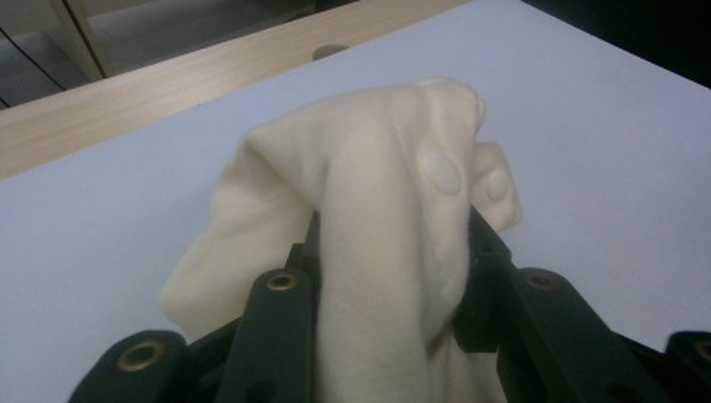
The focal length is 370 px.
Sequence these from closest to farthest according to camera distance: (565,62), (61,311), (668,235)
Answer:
(61,311) < (668,235) < (565,62)

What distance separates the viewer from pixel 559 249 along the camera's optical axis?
22.2 centimetres

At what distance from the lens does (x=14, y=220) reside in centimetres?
19.6

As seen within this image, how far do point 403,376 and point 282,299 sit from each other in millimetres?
25

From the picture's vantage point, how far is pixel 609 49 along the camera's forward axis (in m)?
0.391

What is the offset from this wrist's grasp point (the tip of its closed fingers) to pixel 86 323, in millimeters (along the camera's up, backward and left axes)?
(-49, -55, 135)

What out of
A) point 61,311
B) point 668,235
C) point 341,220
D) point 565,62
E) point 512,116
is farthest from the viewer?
point 565,62

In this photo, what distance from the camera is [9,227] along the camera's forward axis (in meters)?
0.193

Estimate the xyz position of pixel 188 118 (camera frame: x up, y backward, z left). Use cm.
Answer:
(5.9, -25.9, 11.9)

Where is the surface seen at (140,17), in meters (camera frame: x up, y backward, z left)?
(0.776, -1.523, 0.911)

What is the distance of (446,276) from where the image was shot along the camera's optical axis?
3.04 inches

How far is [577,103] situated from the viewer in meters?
0.322

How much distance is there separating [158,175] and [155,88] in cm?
12.1

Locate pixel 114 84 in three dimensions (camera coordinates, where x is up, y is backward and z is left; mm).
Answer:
(98, -302, 201)

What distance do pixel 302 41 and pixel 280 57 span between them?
40 mm

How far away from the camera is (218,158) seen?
0.783ft

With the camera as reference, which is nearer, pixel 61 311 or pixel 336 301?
pixel 336 301

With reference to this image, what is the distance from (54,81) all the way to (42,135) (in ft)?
4.082

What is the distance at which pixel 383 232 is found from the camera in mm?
70

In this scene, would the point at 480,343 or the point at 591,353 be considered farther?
the point at 480,343

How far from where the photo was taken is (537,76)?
1.123 feet

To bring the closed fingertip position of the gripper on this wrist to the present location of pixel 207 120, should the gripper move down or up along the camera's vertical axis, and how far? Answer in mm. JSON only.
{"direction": "up", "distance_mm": 66}

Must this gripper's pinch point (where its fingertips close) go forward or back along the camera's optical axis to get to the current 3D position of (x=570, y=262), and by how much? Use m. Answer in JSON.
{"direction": "forward", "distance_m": 0.103}

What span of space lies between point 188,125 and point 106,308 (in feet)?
0.435

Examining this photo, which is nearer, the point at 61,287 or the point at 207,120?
the point at 61,287

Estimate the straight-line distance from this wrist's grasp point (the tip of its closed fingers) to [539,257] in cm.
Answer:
14.5

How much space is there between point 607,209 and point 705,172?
10.8cm
